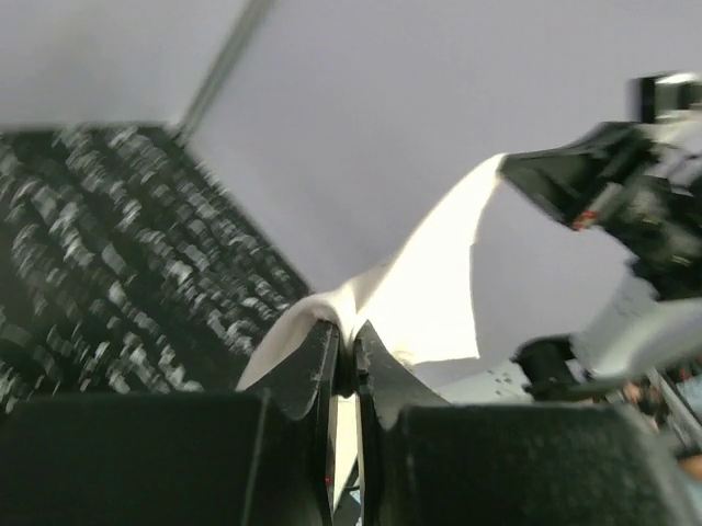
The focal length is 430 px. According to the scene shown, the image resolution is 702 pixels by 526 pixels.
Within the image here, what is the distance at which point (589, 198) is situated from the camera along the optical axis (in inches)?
14.65

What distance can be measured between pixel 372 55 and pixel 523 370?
2.101ft

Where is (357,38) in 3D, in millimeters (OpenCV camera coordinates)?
(9, -448, 833)

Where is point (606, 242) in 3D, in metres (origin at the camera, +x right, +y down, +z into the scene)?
(0.465, -0.045, 0.778)

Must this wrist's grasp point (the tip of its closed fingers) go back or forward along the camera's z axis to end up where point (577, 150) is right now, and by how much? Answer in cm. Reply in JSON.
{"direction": "forward", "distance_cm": 22.3}

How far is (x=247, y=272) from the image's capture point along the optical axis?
33.97 inches

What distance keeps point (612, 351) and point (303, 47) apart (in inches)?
30.96

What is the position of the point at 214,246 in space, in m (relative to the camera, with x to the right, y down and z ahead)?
(-0.275, -0.042, 0.849)

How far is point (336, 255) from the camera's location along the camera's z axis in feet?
3.285

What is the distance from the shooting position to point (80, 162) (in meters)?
0.754

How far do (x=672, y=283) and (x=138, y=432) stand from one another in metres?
0.522

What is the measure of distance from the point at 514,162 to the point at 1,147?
768mm

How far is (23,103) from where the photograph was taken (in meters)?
0.693

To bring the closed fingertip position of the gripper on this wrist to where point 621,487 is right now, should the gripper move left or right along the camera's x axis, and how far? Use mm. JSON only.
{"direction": "right", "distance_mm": 21}

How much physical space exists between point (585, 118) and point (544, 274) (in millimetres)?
290

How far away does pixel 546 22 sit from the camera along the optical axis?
2.327 feet

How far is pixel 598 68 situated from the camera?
698 mm

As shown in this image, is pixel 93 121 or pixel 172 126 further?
pixel 172 126

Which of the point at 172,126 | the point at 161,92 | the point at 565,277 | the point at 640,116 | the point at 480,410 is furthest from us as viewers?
the point at 172,126

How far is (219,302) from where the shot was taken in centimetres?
76.8

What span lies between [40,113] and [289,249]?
527 millimetres

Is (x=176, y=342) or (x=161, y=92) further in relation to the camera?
(x=161, y=92)

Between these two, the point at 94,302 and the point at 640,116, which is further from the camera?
the point at 94,302

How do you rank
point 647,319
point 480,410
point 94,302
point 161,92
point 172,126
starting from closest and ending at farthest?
1. point 480,410
2. point 647,319
3. point 94,302
4. point 161,92
5. point 172,126

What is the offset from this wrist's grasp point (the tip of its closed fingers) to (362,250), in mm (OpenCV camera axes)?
(24, -57, 824)

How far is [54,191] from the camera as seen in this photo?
685 mm

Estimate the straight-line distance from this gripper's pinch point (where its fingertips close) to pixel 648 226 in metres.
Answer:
0.367
